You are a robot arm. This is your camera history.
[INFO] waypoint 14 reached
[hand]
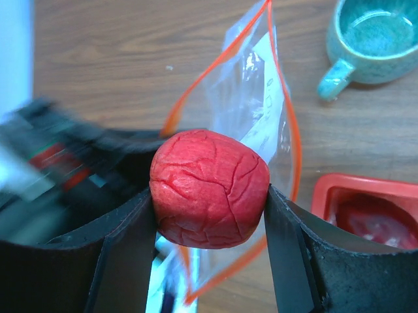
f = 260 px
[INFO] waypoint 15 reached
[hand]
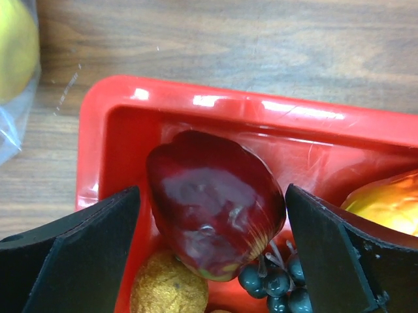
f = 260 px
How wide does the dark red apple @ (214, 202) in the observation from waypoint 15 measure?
7.9cm

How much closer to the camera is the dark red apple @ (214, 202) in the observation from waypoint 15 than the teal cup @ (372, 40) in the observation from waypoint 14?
18.5cm

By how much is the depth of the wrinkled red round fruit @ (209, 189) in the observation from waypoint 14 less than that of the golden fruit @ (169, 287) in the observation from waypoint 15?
4.5cm

